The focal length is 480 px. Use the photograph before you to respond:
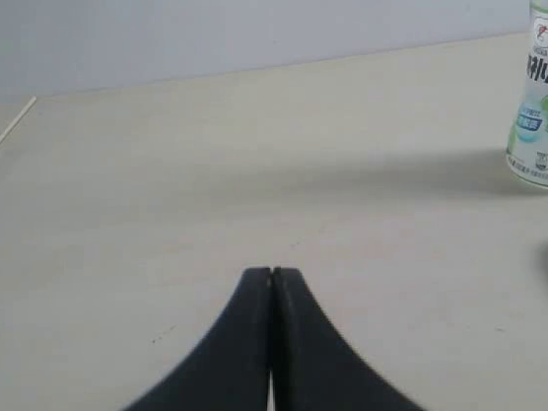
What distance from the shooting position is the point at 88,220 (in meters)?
0.44

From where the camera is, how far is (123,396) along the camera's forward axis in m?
0.30

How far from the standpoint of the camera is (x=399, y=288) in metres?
0.33

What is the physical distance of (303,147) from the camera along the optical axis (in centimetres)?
49.0

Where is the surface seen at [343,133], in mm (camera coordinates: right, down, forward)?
(72, -75, 500)

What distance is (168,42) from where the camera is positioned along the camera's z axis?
0.64 m

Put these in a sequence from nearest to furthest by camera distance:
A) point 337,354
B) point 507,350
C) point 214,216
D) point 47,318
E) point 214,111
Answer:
point 337,354
point 507,350
point 47,318
point 214,216
point 214,111

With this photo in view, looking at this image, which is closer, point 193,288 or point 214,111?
point 193,288

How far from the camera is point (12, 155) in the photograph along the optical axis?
56.3cm

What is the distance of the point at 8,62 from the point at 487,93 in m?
0.61

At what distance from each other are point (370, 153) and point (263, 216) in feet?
0.42

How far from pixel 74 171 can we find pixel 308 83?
0.970 feet

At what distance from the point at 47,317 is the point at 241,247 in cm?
14.9

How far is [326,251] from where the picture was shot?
370 mm

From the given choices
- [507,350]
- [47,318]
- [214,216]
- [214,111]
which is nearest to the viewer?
[507,350]

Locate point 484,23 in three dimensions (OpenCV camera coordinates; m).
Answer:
(0.274, -0.238, 0.626)

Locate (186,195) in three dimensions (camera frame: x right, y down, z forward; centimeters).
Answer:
(-8.1, -0.9, 45.2)

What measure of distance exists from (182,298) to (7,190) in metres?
0.27

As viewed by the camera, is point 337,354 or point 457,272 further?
point 457,272

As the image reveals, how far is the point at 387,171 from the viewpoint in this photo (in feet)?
1.44

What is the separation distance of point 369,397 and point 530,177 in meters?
0.38

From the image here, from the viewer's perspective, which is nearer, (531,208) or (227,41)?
(531,208)

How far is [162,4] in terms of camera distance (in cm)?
60.4
